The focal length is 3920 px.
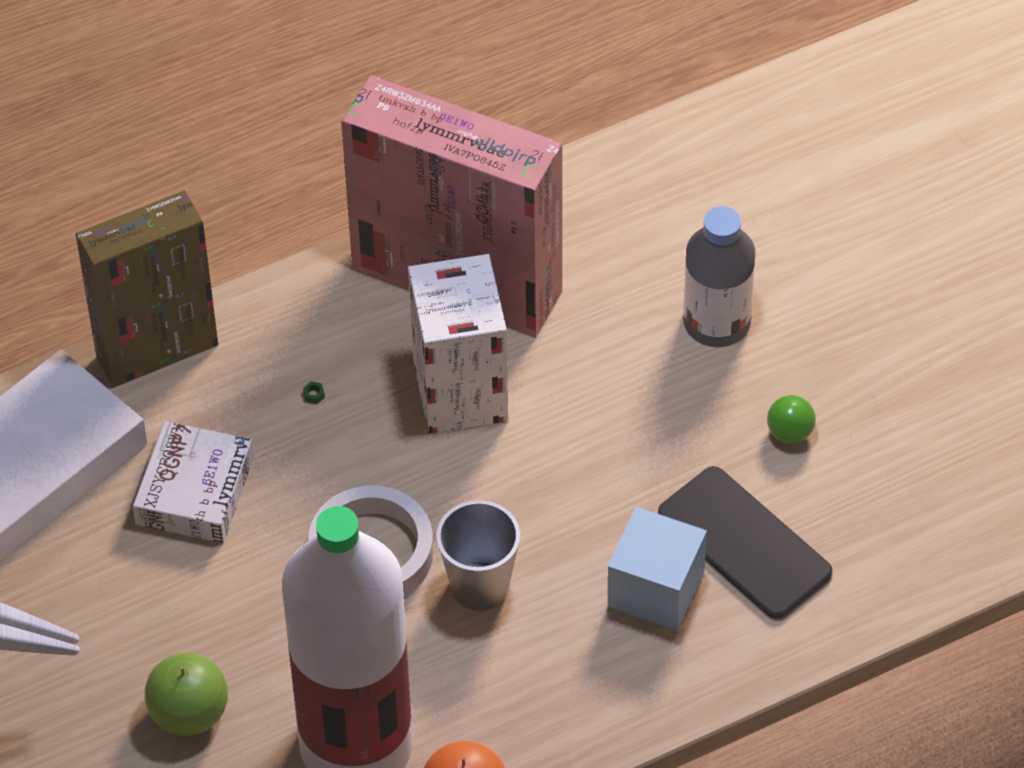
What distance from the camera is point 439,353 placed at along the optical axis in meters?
3.12

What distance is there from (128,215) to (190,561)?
0.28 m

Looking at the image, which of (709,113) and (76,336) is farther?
(76,336)

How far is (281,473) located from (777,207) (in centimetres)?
49.3

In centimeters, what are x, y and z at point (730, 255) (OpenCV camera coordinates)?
(17.6, -10.4, 316.7)

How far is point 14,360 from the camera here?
4199 millimetres

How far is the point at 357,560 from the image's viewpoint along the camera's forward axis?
2.80 meters

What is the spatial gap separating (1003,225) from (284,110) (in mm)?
1275

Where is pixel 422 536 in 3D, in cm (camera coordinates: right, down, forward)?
(-7.1, 12.1, 312.0)

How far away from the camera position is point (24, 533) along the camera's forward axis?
3.14 metres

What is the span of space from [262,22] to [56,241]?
1.238 feet

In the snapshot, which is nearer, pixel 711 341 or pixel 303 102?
pixel 711 341

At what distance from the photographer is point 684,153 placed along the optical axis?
11.058ft

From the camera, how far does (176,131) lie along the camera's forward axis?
172.32 inches

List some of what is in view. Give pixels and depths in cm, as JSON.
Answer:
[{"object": "block", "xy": [656, 568], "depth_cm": 305.8}, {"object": "bottle", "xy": [719, 280], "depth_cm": 317.6}]

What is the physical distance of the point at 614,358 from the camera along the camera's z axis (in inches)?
127.84

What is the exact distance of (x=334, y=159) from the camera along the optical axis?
4352mm

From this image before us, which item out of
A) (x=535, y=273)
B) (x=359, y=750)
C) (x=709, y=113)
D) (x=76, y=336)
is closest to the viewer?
(x=359, y=750)
